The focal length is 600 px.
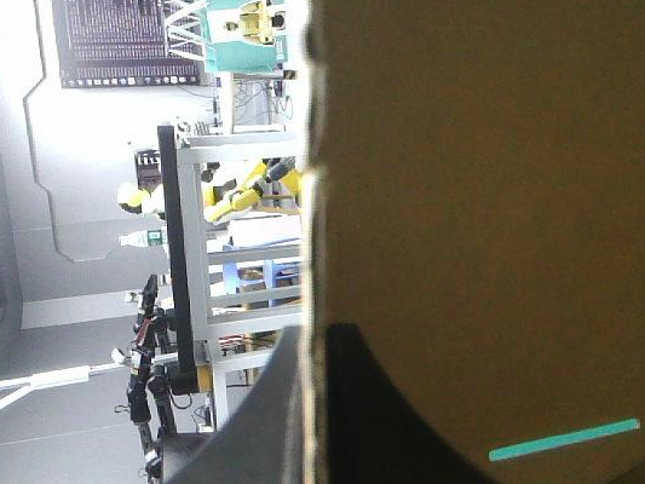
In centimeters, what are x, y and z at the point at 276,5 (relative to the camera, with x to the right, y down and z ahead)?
(-12.3, -63.3, 157.3)

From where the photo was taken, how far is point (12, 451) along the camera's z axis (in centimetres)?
314.7

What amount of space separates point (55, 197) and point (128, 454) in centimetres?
168.5

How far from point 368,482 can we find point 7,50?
4.03m

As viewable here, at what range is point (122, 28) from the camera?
3485mm

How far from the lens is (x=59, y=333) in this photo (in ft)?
13.26

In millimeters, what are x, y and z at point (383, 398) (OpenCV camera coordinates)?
(9, 23, 89)

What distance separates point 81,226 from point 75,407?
1153 millimetres

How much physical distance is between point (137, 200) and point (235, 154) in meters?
1.22

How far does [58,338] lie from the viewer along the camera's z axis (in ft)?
13.09

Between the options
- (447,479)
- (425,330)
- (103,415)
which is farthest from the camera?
(103,415)

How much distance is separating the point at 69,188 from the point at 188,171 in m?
2.74

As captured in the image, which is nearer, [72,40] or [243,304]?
[243,304]

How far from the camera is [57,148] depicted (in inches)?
145.40

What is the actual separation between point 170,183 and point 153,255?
278.0 centimetres

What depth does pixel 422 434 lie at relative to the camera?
80mm

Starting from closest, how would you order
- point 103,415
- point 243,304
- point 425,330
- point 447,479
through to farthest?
point 447,479 → point 425,330 → point 243,304 → point 103,415

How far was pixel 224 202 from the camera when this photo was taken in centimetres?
217.4

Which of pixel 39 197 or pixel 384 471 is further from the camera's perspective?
pixel 39 197

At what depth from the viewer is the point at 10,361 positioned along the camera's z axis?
380.5cm

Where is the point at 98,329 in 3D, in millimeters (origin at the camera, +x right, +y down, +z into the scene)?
(-1499, 586, 4054)

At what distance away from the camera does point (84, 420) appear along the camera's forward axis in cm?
332.5

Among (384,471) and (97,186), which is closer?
(384,471)
